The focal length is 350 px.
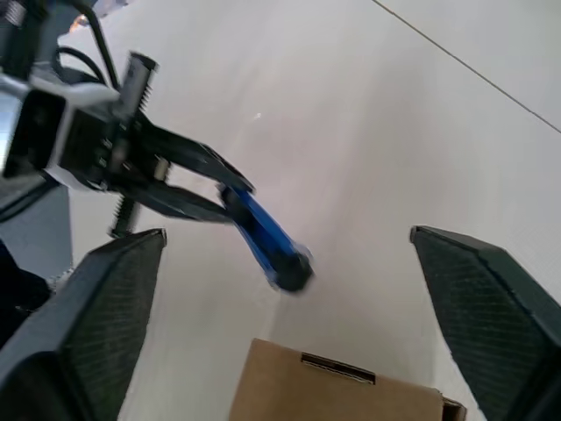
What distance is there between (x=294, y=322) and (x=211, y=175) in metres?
0.107

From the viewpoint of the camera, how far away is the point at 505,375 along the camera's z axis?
0.209 feet

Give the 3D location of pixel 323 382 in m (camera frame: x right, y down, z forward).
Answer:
(0.019, 0.072, 0.143)

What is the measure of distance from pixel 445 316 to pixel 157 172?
15.7cm

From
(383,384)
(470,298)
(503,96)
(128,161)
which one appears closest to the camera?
(470,298)

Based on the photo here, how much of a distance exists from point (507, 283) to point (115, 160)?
170mm

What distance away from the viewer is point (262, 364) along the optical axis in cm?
15.3

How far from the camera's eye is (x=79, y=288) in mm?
63

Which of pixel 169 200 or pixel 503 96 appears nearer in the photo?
pixel 169 200

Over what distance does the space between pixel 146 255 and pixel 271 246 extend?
0.073 meters

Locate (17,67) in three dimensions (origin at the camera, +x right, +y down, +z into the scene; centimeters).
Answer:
(-10.0, -5.5, 13.2)

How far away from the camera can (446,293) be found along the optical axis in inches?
3.28

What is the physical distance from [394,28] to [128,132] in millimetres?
286

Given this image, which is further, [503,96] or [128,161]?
[503,96]

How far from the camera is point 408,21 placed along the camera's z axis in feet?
1.102

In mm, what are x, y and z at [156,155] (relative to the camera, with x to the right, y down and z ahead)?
(-65, -29, 187)

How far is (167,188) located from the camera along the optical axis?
0.592 feet

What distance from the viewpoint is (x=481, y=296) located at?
0.228ft

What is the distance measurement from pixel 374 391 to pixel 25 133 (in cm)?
17.3

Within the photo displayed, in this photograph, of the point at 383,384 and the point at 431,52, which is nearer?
the point at 383,384

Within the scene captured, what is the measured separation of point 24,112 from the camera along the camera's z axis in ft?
0.433

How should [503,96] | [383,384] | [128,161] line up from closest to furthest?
1. [383,384]
2. [128,161]
3. [503,96]

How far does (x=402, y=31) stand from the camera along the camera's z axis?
33.2 cm
